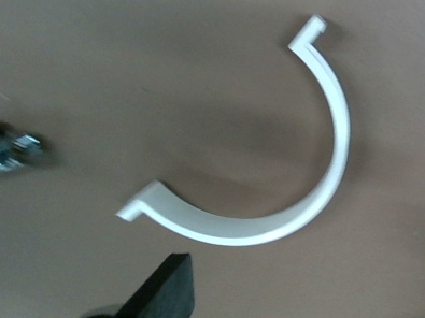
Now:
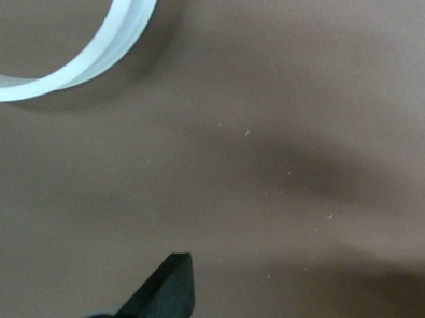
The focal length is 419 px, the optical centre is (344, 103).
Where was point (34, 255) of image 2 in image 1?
out of view
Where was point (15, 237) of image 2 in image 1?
out of view
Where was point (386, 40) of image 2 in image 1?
out of view
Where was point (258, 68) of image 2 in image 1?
[423, 191]
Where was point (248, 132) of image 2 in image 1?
[418, 234]
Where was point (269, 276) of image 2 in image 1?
out of view
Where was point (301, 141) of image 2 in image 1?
out of view
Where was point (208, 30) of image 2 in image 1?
[384, 171]
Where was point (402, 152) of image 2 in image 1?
out of view
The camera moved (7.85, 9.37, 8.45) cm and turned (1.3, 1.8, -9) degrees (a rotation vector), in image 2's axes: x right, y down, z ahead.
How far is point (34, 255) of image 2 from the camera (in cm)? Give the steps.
Same point in image 1: out of view, so can't triangulate
Depth by eye ~ 23.8 cm
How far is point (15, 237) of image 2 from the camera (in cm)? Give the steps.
Same point in image 1: out of view, so can't triangulate
Depth by eye ~ 23.6 cm
